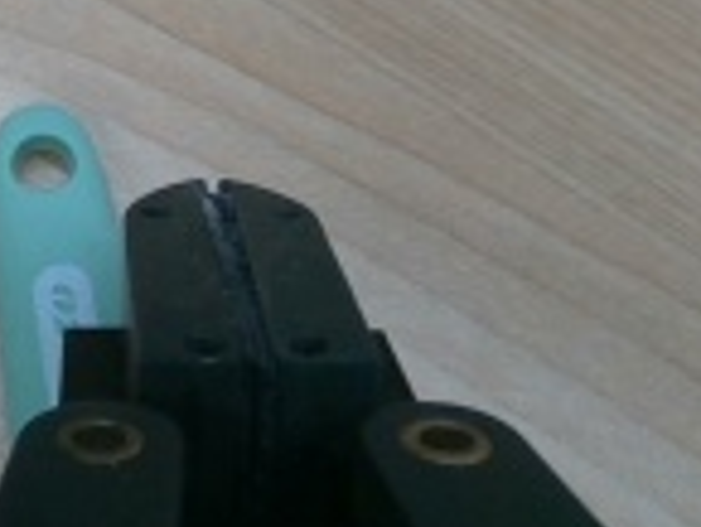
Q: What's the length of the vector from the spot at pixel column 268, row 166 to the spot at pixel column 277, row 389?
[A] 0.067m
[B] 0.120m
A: A
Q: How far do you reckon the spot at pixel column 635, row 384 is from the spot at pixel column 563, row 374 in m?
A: 0.010m
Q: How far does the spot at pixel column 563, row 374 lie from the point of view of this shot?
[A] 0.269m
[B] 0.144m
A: B
